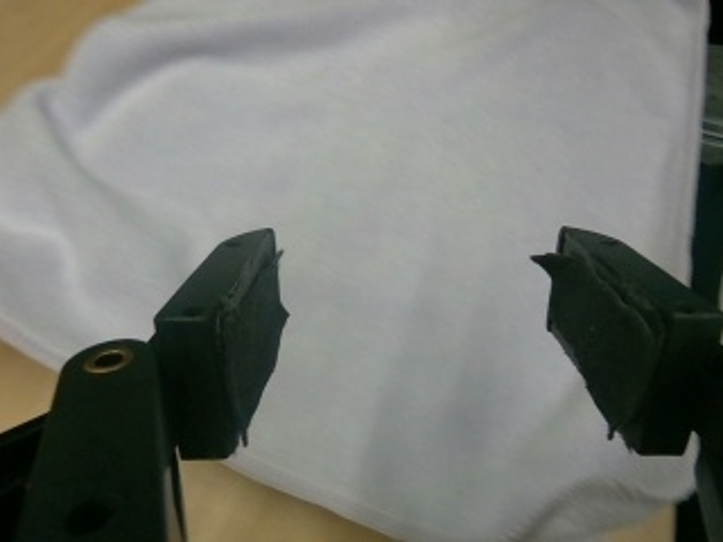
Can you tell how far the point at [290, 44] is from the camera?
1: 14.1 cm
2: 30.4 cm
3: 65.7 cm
2
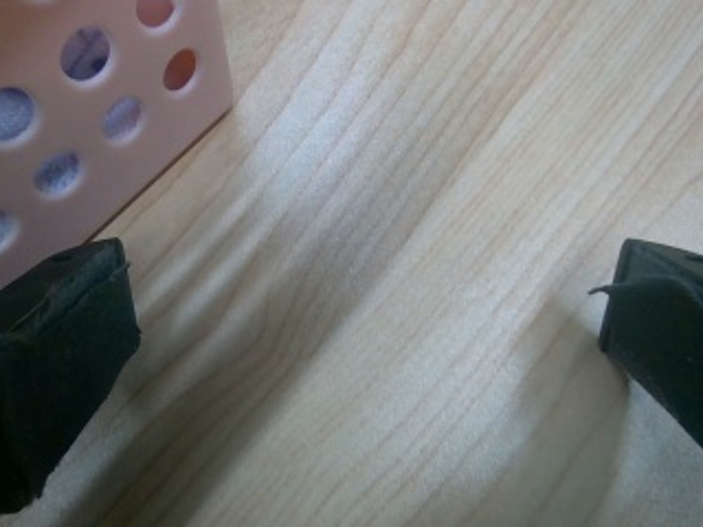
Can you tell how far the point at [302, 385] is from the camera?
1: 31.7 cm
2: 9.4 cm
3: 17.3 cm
2
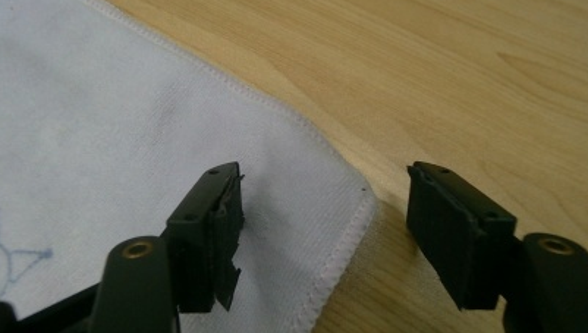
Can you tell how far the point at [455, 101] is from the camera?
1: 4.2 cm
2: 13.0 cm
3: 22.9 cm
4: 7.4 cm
2
